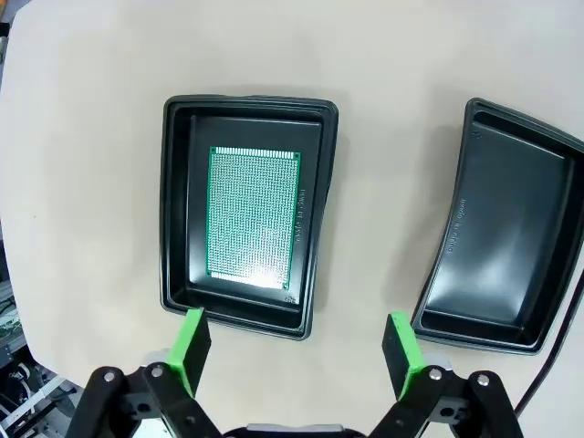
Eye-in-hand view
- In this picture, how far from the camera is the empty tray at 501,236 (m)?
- around 0.239 m
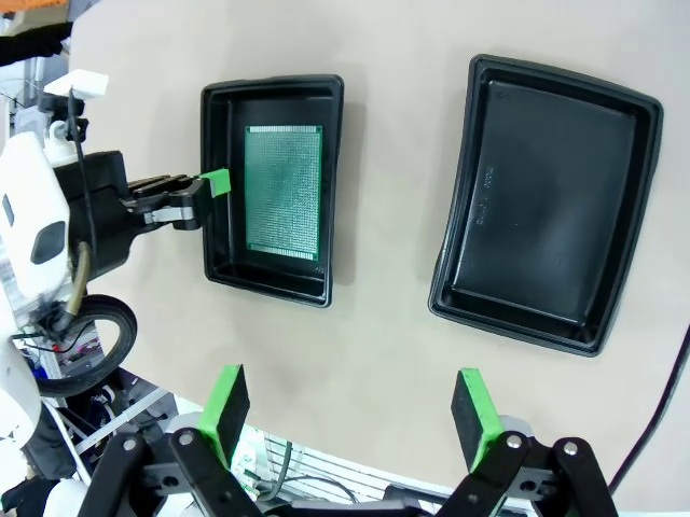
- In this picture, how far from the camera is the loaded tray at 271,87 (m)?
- around 0.290 m
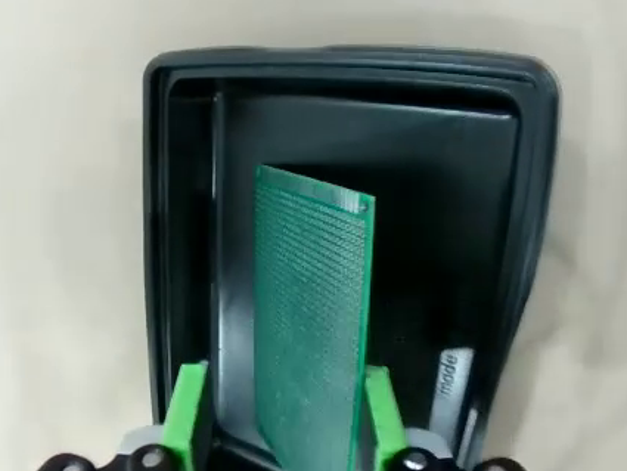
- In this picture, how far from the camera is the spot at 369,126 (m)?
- around 0.176 m
